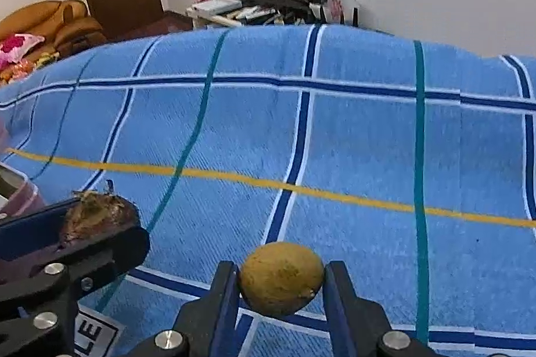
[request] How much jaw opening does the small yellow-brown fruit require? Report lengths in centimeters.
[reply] 2.7 centimetres or so.
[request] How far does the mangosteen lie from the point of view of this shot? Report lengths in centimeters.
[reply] Close to 13.7 centimetres.
